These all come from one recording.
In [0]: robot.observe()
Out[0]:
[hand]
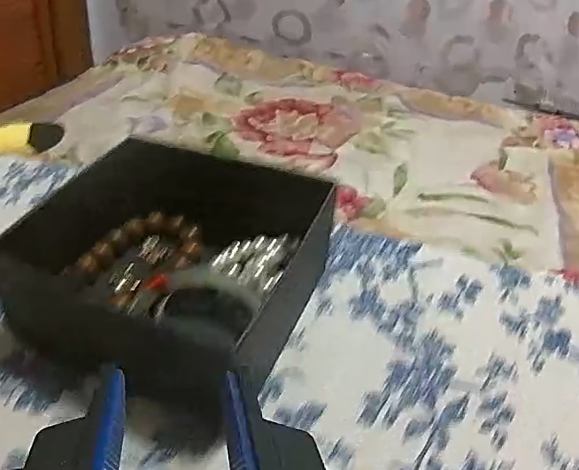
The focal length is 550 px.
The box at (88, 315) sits 204 millimeters from the camera.
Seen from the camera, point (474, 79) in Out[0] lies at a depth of 1949 millimeters.
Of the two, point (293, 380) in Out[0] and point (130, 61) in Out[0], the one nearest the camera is point (293, 380) in Out[0].
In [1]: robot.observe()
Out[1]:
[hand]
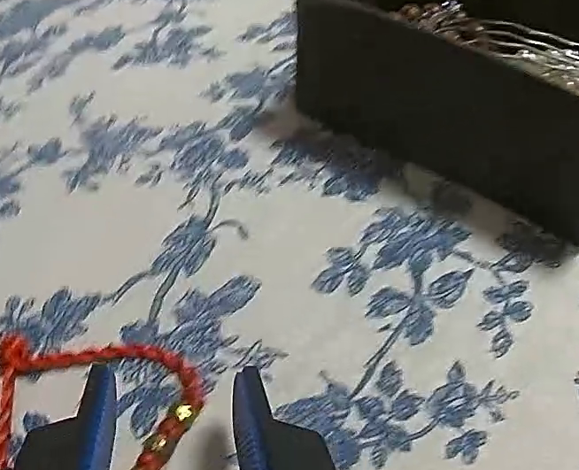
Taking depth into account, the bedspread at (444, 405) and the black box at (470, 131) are 91 millimeters apart.
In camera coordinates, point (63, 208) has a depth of 188 millimeters.
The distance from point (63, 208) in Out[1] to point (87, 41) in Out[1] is 126 millimeters.
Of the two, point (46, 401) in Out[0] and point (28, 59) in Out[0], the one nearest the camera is point (46, 401) in Out[0].
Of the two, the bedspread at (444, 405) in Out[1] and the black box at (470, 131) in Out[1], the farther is the black box.
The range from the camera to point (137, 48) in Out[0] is 1332 millimeters.
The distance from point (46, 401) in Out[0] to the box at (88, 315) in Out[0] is 55 millimeters.
